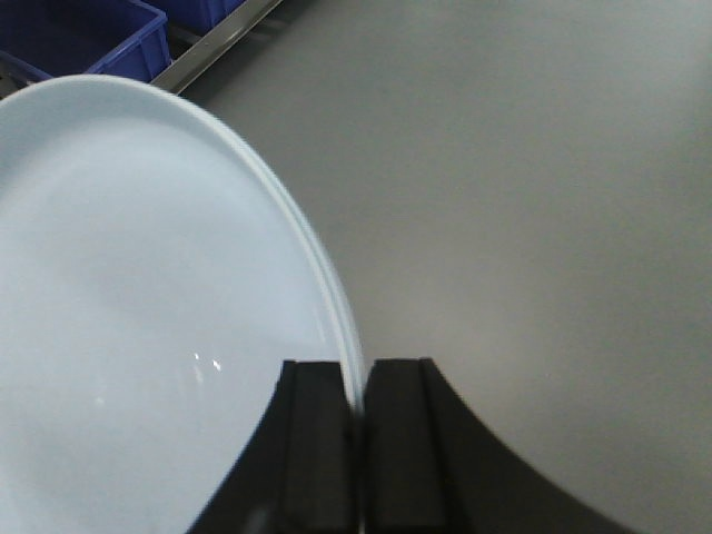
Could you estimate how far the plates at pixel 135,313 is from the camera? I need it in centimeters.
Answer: It's roughly 15.4 cm from the lens.
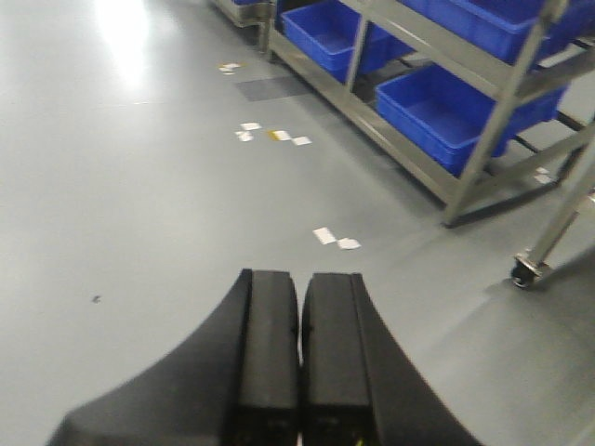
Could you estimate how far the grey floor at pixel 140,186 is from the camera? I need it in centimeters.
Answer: It's roughly 156.2 cm from the lens.
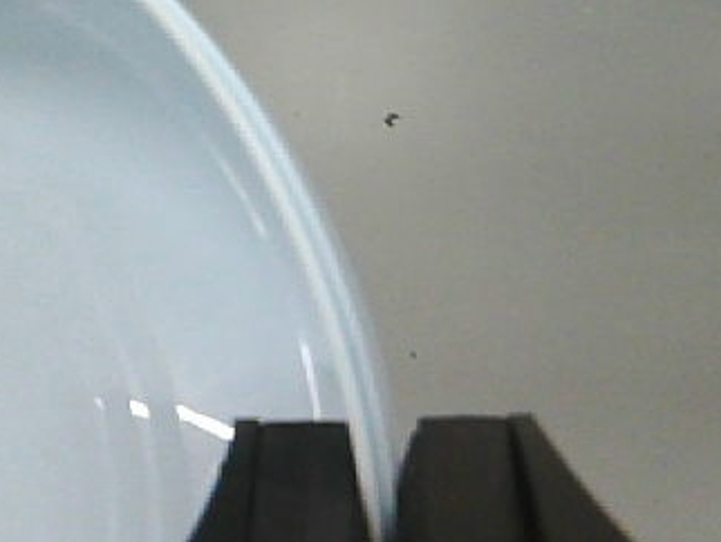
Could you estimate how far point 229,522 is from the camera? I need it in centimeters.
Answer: It's roughly 9.7 cm from the lens.
